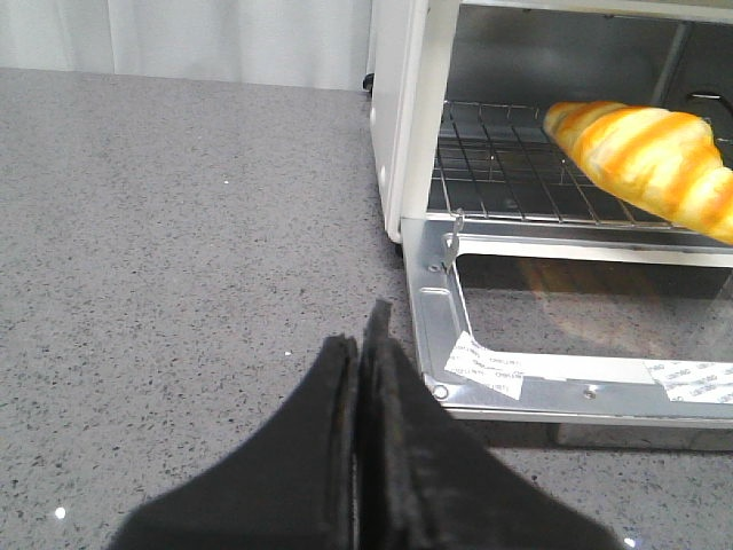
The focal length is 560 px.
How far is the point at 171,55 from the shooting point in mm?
702

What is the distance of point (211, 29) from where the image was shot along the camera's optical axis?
0.690m

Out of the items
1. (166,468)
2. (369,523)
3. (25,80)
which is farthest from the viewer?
(25,80)

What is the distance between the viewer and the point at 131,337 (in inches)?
13.08

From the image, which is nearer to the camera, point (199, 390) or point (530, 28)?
point (199, 390)

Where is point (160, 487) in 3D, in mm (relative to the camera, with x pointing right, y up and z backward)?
(-93, -108, -256)

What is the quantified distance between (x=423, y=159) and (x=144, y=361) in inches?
8.21

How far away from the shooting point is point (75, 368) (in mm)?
310

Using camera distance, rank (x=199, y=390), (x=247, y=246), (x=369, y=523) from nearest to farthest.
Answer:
1. (x=369, y=523)
2. (x=199, y=390)
3. (x=247, y=246)

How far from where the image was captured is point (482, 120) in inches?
21.83

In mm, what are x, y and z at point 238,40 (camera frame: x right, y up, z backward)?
(-159, 259, -700)

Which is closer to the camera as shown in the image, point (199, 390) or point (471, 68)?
point (199, 390)

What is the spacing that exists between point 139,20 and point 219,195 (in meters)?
0.336

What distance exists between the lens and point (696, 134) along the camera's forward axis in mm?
347

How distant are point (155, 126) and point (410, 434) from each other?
0.579 meters

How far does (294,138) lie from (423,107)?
273mm

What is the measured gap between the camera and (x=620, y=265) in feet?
1.429

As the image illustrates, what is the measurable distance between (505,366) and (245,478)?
0.781 feet

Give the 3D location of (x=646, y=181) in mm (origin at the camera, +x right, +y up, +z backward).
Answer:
(168, 41, -341)

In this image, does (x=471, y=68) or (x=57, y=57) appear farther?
(x=57, y=57)

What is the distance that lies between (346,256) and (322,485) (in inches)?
13.97

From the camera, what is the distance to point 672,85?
53.6 cm

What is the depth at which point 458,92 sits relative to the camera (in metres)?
0.552
